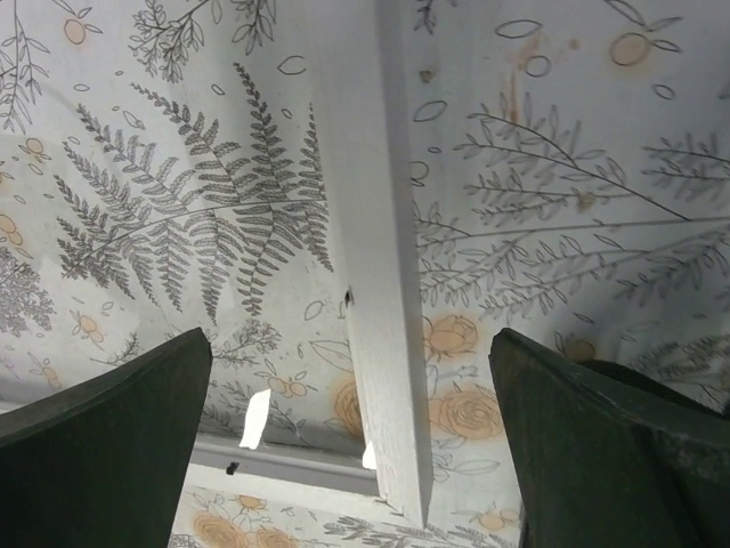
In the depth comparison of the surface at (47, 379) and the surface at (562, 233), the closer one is the surface at (562, 233).
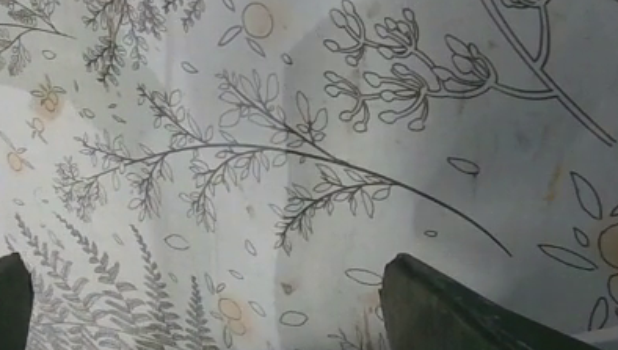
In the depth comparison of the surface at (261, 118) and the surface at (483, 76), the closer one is the surface at (483, 76).
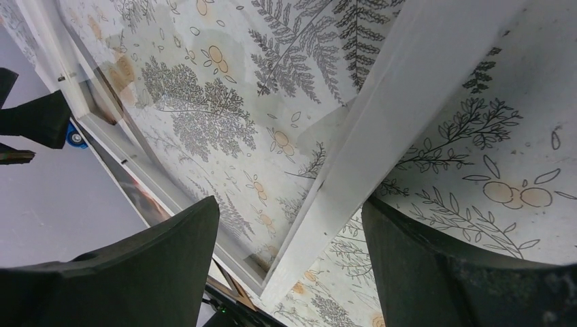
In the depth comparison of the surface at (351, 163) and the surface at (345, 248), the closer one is the surface at (351, 163).
